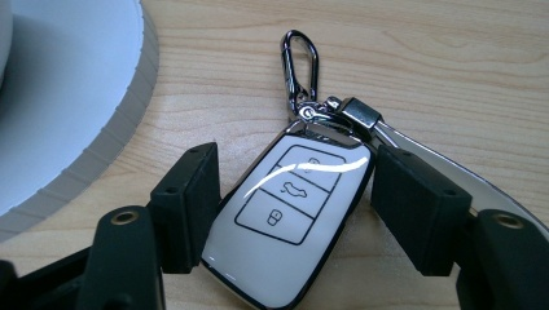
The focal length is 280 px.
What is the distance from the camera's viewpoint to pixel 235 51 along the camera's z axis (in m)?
0.139

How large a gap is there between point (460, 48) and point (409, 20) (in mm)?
29

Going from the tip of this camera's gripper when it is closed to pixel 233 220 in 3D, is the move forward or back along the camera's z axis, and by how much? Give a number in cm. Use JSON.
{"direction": "back", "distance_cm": 2.0}

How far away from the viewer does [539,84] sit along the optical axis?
0.128 metres

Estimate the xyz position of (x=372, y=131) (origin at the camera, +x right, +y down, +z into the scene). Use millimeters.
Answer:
(36, -9, 103)

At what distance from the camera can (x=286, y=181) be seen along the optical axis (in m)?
0.095

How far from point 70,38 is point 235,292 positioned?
0.134 m

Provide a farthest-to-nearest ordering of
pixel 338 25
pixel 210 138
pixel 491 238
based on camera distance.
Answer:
pixel 338 25 → pixel 210 138 → pixel 491 238

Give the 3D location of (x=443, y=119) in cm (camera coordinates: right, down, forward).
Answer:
(7.4, -1.5, 12.2)

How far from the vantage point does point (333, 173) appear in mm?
96

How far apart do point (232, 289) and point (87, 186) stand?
0.075 meters

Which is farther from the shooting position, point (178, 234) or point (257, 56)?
point (257, 56)

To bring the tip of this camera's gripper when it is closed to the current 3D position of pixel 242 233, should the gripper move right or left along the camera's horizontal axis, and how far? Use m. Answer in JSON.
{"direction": "left", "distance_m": 0.019}

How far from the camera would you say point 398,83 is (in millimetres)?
130

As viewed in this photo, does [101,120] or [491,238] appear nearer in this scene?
[491,238]

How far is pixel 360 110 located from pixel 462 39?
0.262 feet

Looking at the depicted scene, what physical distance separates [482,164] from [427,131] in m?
0.025

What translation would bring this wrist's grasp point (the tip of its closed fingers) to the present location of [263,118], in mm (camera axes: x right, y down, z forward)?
(-13, -23, 12)

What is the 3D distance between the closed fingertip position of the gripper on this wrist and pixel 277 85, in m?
0.044

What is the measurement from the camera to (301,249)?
8.7cm

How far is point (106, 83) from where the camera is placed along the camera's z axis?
118mm

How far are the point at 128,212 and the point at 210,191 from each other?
0.025m

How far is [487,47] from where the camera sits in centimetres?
13.7

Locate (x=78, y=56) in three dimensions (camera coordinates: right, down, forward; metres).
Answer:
(-0.087, -0.044, 0.125)

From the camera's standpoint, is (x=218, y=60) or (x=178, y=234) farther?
(x=218, y=60)

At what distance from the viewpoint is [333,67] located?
5.28 inches

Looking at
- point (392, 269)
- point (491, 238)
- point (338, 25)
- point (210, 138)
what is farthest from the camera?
point (338, 25)
